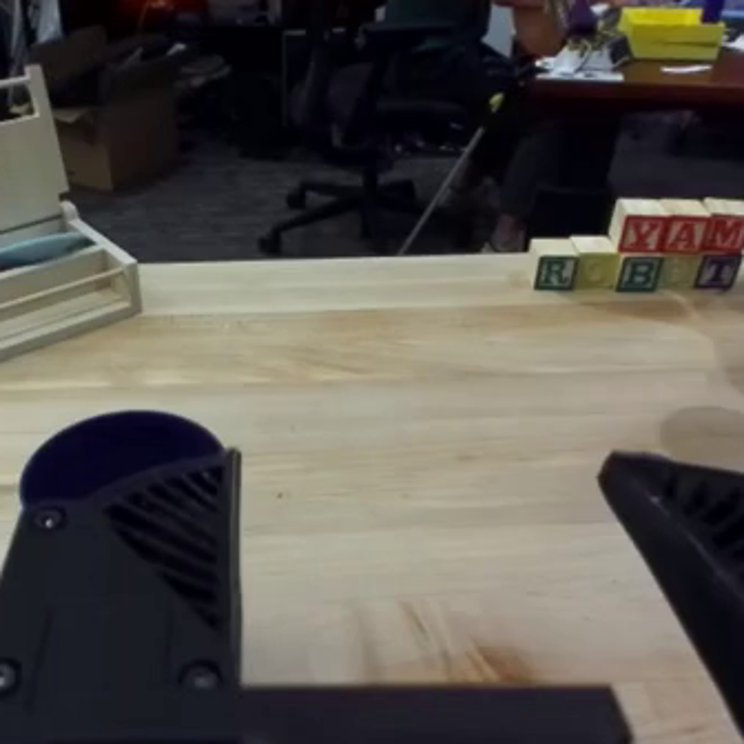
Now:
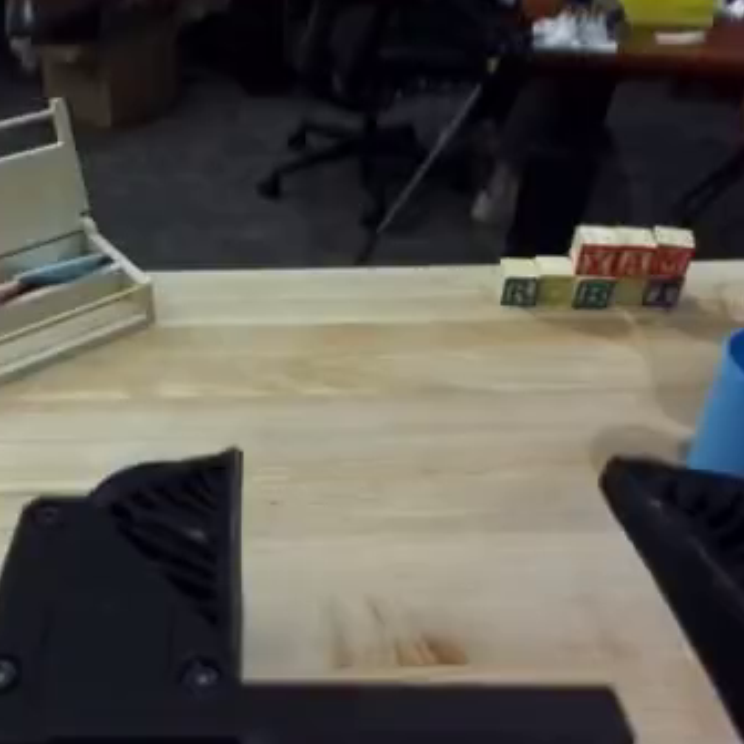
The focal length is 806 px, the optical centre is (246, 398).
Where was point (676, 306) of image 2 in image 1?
[733, 288]
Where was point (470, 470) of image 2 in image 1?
[517, 456]
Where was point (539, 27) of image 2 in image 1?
[541, 63]
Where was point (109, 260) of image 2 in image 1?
[90, 242]
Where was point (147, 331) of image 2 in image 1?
[132, 319]
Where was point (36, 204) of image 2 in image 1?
[9, 186]
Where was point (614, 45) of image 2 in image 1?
[620, 77]
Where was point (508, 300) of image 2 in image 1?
[542, 283]
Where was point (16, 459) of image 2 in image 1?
out of view
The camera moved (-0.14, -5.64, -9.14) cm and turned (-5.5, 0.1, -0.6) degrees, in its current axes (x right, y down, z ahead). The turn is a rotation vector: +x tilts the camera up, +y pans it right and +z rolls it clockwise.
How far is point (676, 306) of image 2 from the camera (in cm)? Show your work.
In image 1: (733, 288)
Lens distortion: small
Corrected for the turn = (733, 288) rotated by (5.5, -0.1, 0.6) degrees = (741, 213)
Disparity in y = 213 − 306 = -93 px
Pixels from centre = 213 − 398 = -185 px
Depth = (focal length × move down − pixels from centre × move ahead) ÷ disparity = (806 × (-5.64) − (-185) × (-9.14)) ÷ (-93) = (-4545.84 − 1690.9) ÷ (-93) = -6236.74 ÷ (-93) = 67.1 cm
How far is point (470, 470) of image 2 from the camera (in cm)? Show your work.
In image 1: (517, 456)
Lens distortion: small
Corrected for the turn = (517, 456) rotated by (5.5, -0.1, 0.6) degrees = (515, 381)
Disparity in y = 381 − 470 = -89 px
Pixels from centre = 381 − 398 = -17 px
Depth = (focal length × move down − pixels from centre × move ahead) ÷ disparity = (806 × (-5.64) − (-17) × (-9.14)) ÷ (-89) = (-4545.84 − 155.38) ÷ (-89) = -4701.22 ÷ (-89) = 52.8 cm
